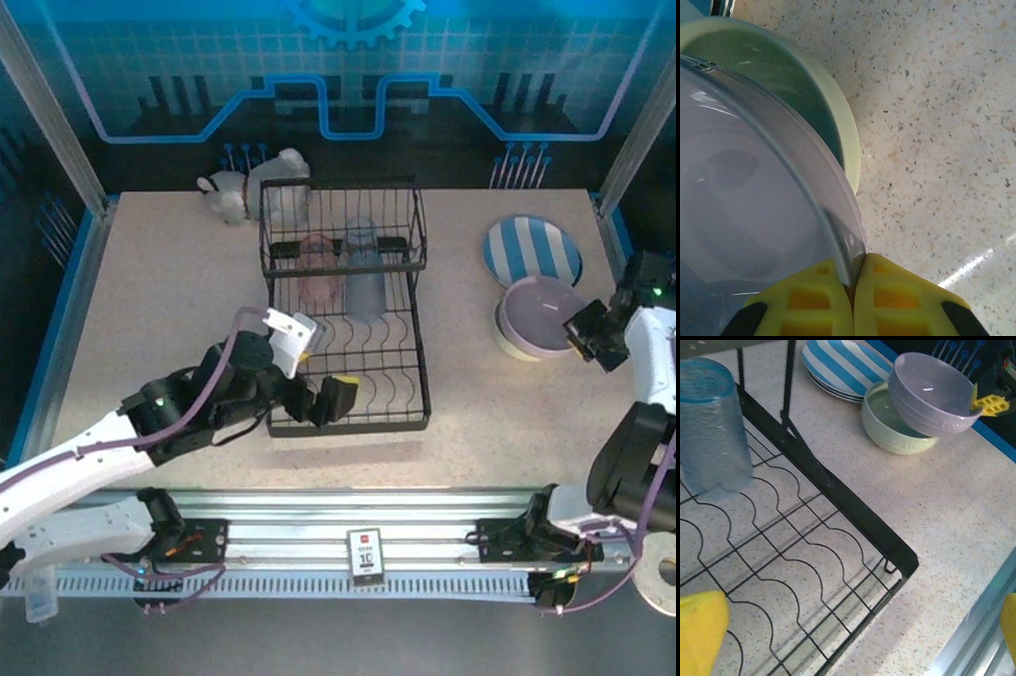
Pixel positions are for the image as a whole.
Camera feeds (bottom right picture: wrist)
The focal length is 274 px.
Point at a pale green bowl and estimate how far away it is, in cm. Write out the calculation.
Location: (894, 438)
Opposite edges: (864, 396), (918, 453)
Size in pixels = sqrt((918 - 864)**2 + (453 - 396)**2) = 79 px
True size ~ 13.7 cm
Distance from the camera = focal length * true size / size in pixels = 274 * 13.7 / 79 = 47.5 cm
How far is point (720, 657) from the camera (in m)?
0.274
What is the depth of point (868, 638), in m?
0.321
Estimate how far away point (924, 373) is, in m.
0.463
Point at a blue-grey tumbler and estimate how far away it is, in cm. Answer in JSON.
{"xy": [702, 424], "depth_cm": 25.8}
